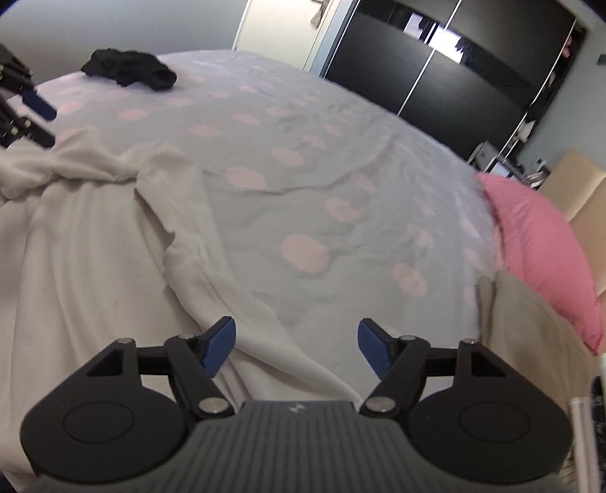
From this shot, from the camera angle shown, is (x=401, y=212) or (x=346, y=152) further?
(x=346, y=152)

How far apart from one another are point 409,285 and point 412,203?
281mm

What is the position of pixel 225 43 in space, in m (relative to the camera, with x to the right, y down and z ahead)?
(-0.659, -1.924, 1.981)

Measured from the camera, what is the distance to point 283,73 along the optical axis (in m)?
1.09

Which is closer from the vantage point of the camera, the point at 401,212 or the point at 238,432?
the point at 238,432

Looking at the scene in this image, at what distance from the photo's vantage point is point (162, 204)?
0.31m

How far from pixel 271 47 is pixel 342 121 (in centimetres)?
186.3

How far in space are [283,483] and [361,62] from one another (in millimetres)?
2478

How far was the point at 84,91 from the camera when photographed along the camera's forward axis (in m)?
0.50

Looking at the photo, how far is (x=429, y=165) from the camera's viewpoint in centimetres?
90.1

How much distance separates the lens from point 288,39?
1.91 meters

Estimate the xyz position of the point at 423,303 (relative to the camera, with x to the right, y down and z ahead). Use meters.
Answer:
(0.197, 0.076, 0.409)

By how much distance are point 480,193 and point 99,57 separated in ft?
4.71

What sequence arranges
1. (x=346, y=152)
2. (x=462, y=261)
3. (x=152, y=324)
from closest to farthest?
(x=152, y=324) → (x=462, y=261) → (x=346, y=152)

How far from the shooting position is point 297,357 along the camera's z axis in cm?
21.2

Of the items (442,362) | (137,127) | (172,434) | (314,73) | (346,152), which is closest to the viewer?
(172,434)

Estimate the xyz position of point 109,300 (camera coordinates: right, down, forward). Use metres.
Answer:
(-0.189, 0.045, 0.235)

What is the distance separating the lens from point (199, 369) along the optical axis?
71 millimetres

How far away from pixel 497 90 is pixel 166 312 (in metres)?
2.45

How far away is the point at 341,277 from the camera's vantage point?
1.267 feet

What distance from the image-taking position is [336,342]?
0.31 metres

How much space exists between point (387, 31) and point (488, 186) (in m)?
1.65

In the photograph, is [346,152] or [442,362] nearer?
[442,362]
